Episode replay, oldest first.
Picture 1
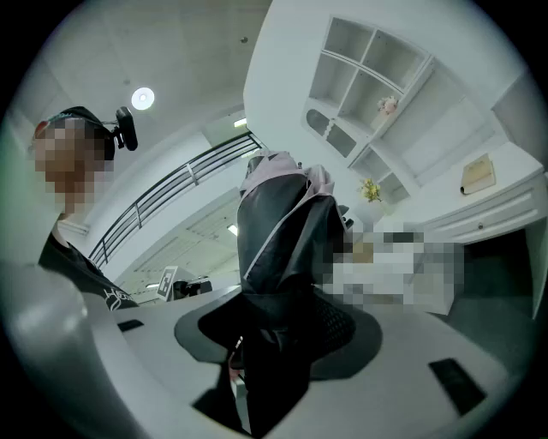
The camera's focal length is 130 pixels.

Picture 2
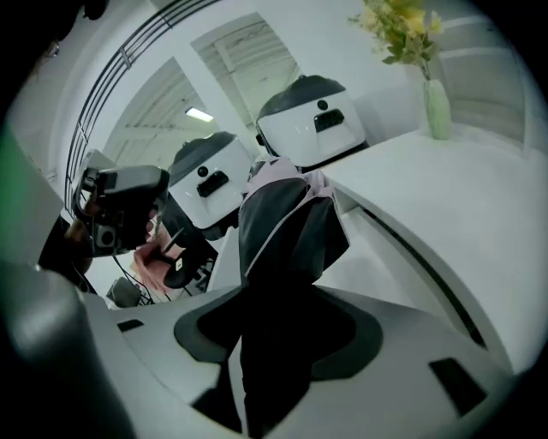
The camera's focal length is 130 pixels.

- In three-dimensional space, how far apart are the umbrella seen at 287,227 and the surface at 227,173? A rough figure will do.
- About 2 ft.
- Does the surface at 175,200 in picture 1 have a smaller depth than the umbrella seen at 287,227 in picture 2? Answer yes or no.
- No.
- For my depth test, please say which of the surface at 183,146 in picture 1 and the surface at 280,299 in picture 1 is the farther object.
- The surface at 183,146 in picture 1.
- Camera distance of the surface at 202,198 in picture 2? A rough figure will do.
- About 2 ft.
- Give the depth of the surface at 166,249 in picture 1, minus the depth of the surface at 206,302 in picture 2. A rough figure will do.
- 8 ft.
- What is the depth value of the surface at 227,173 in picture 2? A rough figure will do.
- About 2 ft.
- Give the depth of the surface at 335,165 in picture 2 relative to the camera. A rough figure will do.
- About 1 ft.
